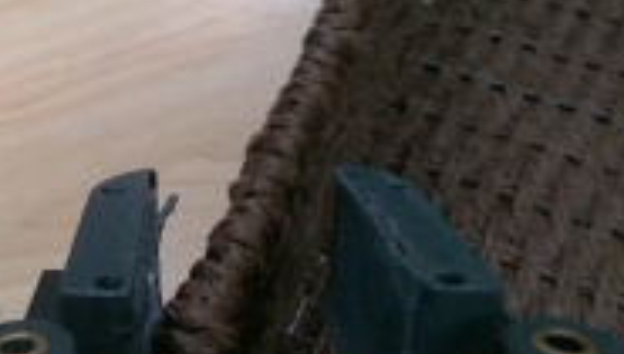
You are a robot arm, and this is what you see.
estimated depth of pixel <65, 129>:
0.247 meters
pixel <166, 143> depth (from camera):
0.250 meters
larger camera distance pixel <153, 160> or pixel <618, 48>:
pixel <618, 48>
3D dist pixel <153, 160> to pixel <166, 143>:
0.008 meters
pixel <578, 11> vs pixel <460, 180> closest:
pixel <460, 180>
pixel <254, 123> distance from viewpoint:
0.261 meters
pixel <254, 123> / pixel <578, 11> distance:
0.133 meters
